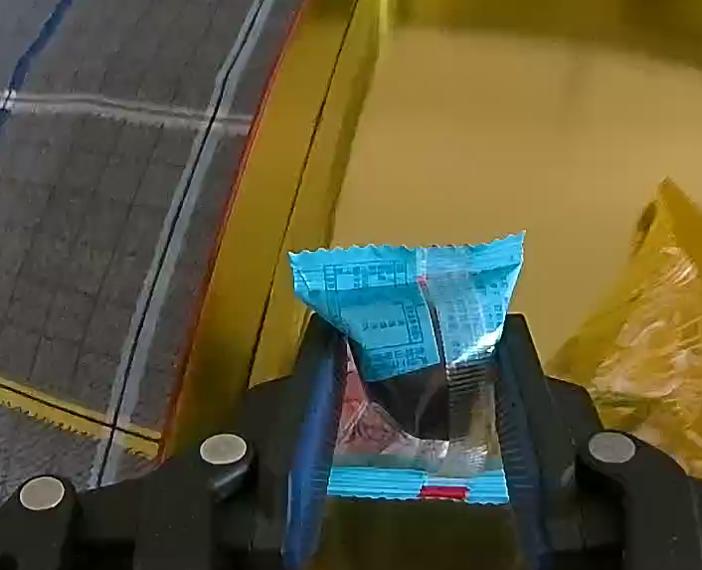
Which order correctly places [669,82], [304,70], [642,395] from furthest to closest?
[669,82] → [304,70] → [642,395]

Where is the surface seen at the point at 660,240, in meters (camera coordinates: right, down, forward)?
(0.085, -0.010, 0.153)

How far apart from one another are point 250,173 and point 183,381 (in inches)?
2.00

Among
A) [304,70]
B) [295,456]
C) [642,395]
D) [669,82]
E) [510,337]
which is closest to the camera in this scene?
[295,456]

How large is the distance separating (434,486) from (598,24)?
17.5 centimetres

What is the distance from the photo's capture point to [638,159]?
18.0 centimetres

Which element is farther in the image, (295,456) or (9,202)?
(9,202)

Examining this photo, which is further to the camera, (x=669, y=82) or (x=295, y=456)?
(x=669, y=82)

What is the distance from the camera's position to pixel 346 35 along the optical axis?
0.199 m

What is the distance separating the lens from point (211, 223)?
19.2cm

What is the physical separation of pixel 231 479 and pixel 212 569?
0.054 feet

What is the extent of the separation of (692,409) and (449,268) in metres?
0.083

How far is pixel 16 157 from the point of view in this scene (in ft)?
0.694

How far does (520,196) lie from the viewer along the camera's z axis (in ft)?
0.595

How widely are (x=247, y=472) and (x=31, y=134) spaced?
0.632 ft

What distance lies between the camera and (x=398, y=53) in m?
0.204

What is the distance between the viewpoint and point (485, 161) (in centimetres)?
18.6

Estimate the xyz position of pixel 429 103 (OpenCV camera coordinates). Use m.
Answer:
(0.026, -0.060, 0.195)

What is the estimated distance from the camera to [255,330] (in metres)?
0.163

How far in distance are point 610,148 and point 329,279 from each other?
124mm

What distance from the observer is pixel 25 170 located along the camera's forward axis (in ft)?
0.685

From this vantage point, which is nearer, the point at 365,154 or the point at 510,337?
the point at 510,337

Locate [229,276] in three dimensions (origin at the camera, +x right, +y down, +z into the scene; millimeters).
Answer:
(-28, -2, 139)
